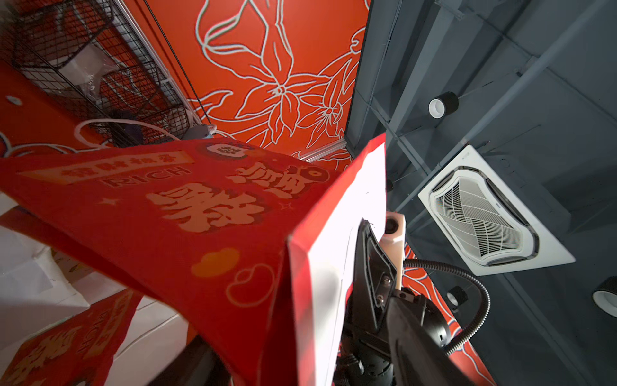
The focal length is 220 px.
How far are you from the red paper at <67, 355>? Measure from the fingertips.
The fingertips are 0.390 m from the red paper at <67, 355>.
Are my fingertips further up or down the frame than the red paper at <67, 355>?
In the frame, the fingertips appear further up.
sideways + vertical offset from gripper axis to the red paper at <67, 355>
Aligning the claw with the red paper at <67, 355> in the gripper frame takes 0.311 m left and 0.216 m down.
